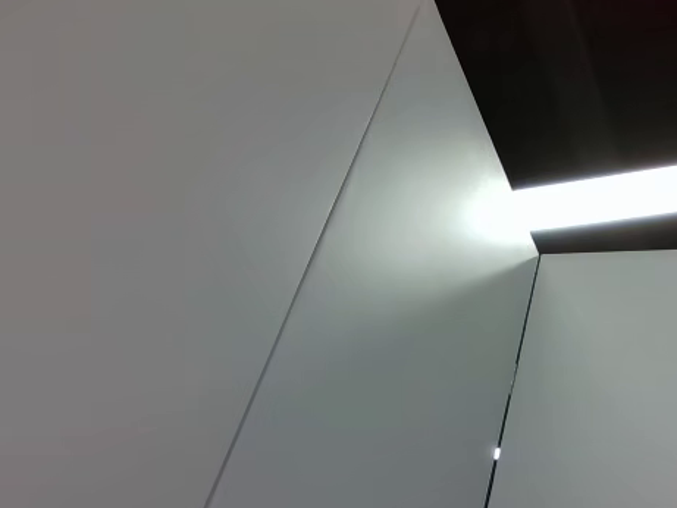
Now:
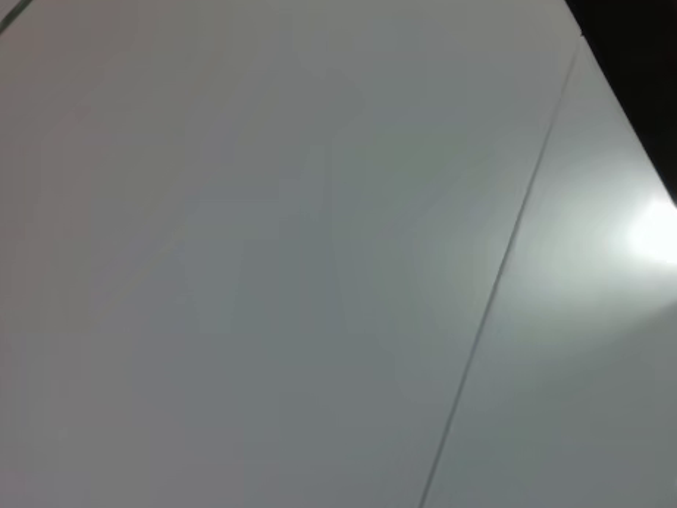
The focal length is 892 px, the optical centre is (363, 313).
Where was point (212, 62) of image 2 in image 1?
out of view
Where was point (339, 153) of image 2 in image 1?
[153, 68]
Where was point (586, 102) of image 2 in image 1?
[428, 59]
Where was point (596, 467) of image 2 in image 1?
[412, 432]
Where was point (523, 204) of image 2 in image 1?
[356, 155]
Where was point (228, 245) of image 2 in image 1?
[5, 155]
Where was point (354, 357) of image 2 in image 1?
[156, 298]
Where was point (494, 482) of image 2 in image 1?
[304, 442]
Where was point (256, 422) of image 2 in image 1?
[29, 362]
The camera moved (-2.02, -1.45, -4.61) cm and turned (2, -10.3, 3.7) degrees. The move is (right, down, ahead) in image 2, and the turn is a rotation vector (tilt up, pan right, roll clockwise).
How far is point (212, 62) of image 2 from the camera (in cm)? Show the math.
Match in image 1: out of view, so can't triangulate
Estimated depth ≈ 54.1 cm
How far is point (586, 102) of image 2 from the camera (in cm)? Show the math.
Match in image 1: (428, 59)
Lens distortion: small
Corrected for the turn = (428, 59) rotated by (-2, 10.3, -3.7) degrees = (576, 77)
Disparity in y = 77 − 102 = -25 px
Pixels from centre = 77 − 313 = -236 px
Depth = (focal length × move down − pixels from centre × move ahead) / disparity = (892 × (-1.45) − (-236) × (-4.61)) / (-25) = (-1293.4 − 1087.96) / (-25) = -2381.36 / (-25) = 95.3 cm
